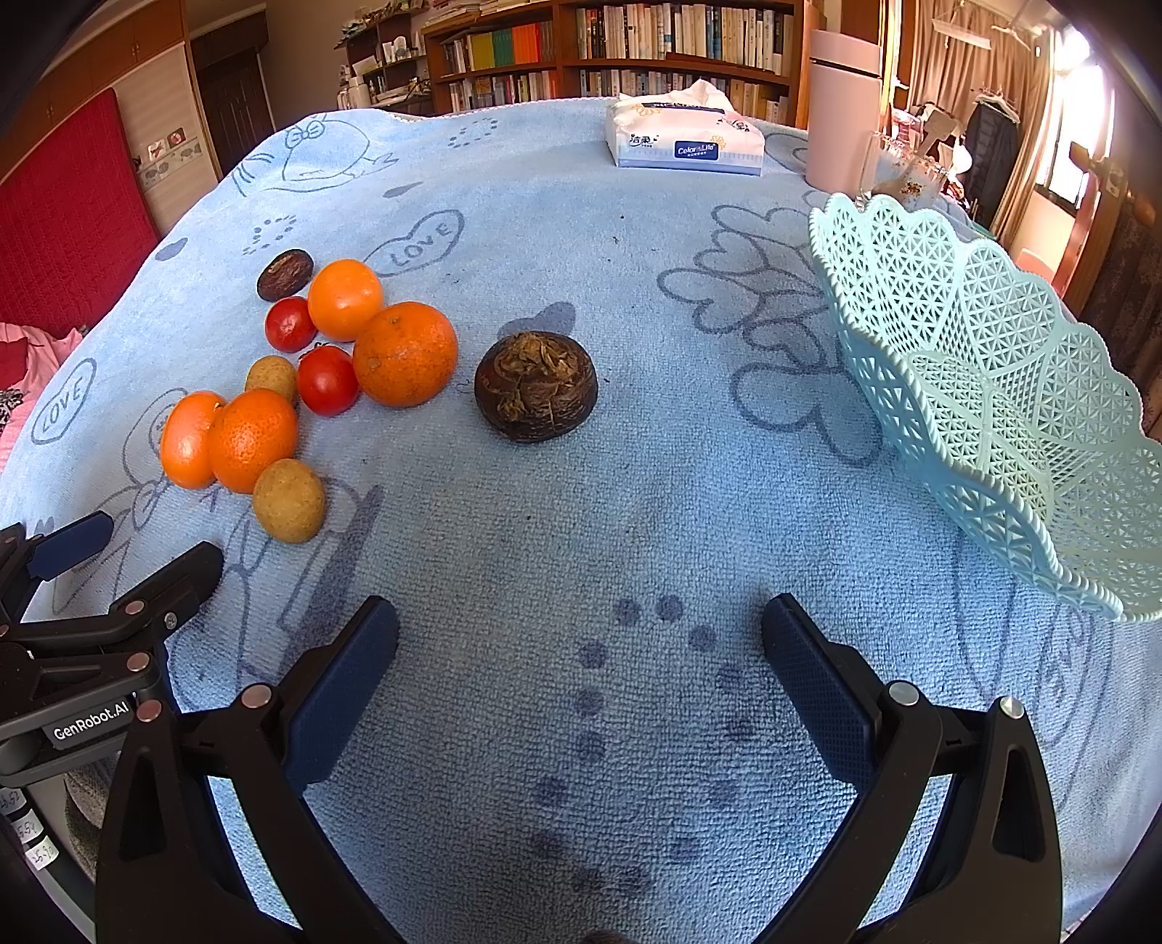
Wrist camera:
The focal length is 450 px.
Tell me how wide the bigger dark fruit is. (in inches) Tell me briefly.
roughly 1.5 inches
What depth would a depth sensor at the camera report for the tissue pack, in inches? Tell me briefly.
That's 10.8 inches.
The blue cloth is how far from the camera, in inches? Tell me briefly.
The depth is 5.0 inches.
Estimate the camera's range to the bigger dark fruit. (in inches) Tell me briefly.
It's about 5.2 inches away.
